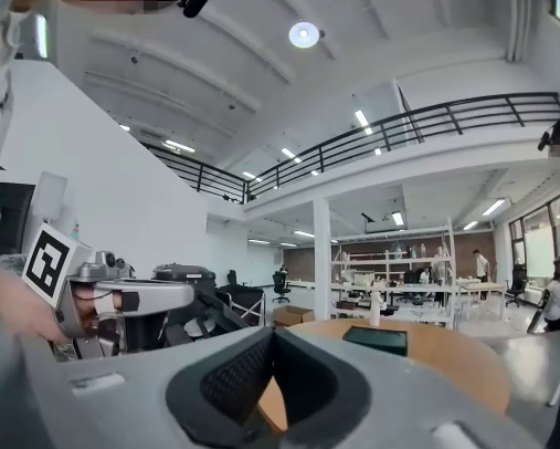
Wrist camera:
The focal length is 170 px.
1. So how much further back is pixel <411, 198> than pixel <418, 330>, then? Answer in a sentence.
Behind pixel <418, 330>, at a greater camera distance, sits pixel <411, 198>, by 2.47 m.
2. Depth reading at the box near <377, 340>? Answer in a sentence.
The z-distance from the camera to the box near <377, 340> is 0.49 m.
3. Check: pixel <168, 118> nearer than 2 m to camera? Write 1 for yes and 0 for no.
0
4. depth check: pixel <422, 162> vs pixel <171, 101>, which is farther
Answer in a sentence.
Comparing pixel <422, 162> with pixel <171, 101>, the object at greater depth is pixel <171, 101>.
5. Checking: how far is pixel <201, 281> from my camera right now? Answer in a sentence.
The picture puts pixel <201, 281> at a depth of 1.29 m.
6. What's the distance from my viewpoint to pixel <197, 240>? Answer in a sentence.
The camera depth at pixel <197, 240> is 2.07 m.
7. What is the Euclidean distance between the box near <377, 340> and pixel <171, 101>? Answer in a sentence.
A string stretched from the box near <377, 340> to pixel <171, 101> would measure 6.29 m.
